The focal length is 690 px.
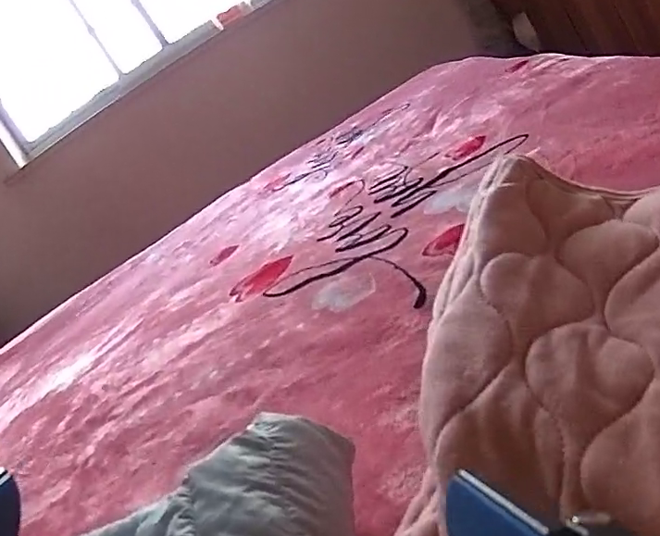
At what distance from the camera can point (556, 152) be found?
1.780 ft

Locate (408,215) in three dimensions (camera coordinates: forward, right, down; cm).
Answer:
(62.4, 7.1, -4.8)

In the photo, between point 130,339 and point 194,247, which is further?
point 194,247

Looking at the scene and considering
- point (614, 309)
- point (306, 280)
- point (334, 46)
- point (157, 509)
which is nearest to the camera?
point (614, 309)

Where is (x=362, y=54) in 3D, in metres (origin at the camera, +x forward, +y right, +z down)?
(2.282, 0.122, -0.726)

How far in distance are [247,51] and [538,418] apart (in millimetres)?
2228

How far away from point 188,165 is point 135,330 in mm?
1580

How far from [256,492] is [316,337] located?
24.8cm

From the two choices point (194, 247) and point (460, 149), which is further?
point (194, 247)

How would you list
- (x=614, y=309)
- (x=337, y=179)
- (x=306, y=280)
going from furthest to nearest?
(x=337, y=179)
(x=306, y=280)
(x=614, y=309)

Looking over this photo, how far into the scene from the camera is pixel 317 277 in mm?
609

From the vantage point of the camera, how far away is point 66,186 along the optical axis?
2.28 metres

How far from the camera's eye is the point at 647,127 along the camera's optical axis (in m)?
0.48

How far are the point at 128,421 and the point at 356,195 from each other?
0.36m

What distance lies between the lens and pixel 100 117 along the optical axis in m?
2.24

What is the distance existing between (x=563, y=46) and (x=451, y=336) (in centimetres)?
197.7

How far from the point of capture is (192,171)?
2319mm

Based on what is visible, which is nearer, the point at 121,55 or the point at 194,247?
the point at 194,247

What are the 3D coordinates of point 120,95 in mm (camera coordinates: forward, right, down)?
(2218, -692, -591)

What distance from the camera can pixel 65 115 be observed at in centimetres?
230.9

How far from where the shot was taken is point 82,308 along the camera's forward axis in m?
1.28

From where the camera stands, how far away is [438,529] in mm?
183

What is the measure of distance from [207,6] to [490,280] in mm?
2285
